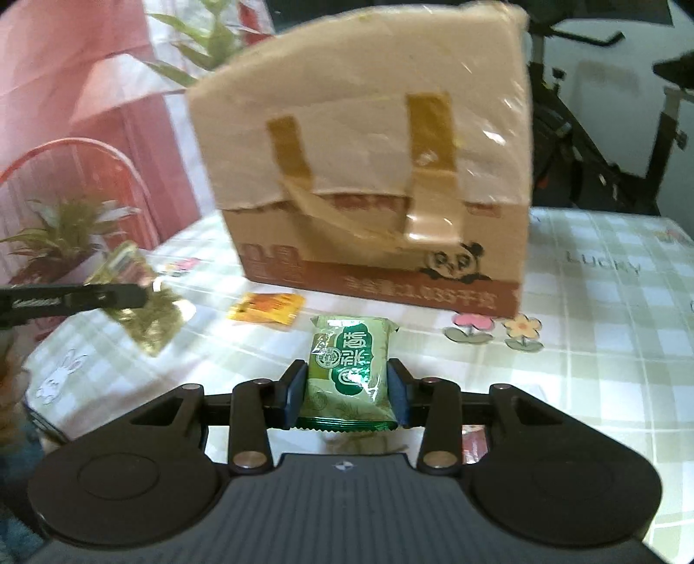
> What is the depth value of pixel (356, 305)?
It's 0.287 metres away.
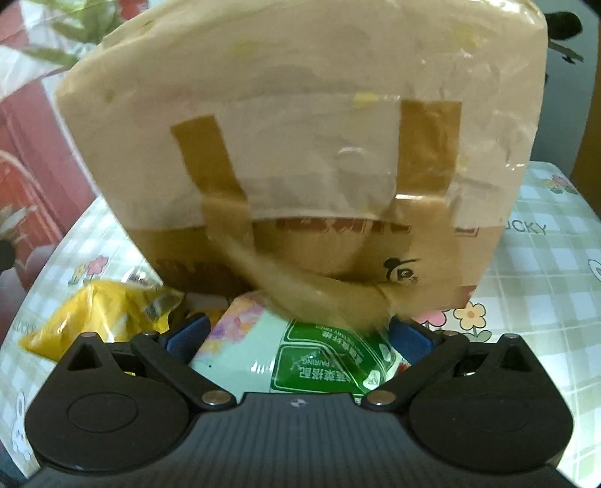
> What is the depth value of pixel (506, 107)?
It's 0.086 metres away.
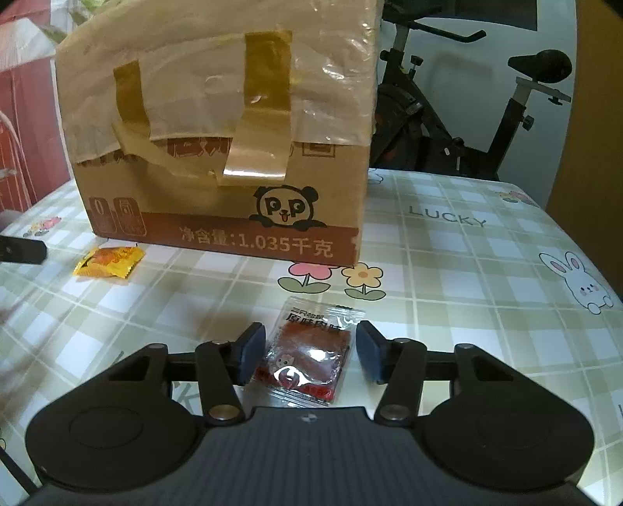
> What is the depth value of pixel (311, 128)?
It's 0.160 metres away.
